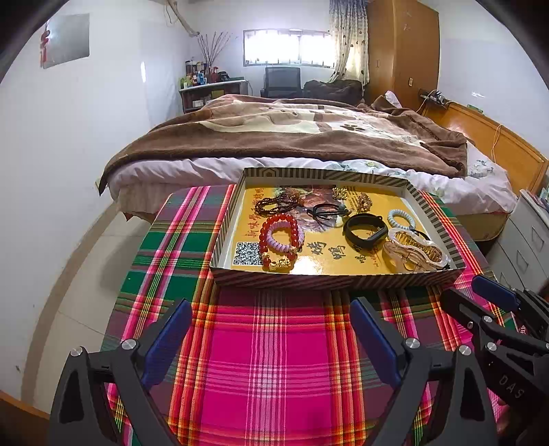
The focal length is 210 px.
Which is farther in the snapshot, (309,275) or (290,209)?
(290,209)

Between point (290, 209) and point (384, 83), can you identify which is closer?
point (290, 209)

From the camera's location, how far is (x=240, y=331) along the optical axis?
0.629 ft

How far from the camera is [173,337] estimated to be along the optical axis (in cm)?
8.4

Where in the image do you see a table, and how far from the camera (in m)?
[275, 360], 0.170 m

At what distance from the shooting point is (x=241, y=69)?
1.96 metres

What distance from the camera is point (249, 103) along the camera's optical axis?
1041mm

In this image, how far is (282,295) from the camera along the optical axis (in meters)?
0.22

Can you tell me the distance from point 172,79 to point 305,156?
2108 millimetres

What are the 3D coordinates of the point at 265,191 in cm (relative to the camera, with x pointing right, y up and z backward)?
(-1.1, 8.4, -36.6)

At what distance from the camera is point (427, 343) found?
0.16m

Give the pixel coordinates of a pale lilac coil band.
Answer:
(285,235)

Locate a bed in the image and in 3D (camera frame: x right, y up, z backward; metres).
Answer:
(302, 137), at (0.116, 0.384, -0.723)

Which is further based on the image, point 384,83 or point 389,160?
point 384,83

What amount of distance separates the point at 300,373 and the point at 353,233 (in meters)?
0.18

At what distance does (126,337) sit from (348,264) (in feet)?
0.91

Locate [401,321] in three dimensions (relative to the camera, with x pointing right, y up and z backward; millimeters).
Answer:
(144, -90, -189)

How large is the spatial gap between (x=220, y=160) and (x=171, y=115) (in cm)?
185.6

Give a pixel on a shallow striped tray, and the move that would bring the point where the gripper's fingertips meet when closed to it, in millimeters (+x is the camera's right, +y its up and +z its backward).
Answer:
[326, 280], offset (55, -5, -72)

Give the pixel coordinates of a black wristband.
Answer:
[365, 232]

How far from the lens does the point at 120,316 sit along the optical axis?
192 millimetres

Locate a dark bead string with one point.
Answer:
[278,206]

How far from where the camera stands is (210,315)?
203 millimetres
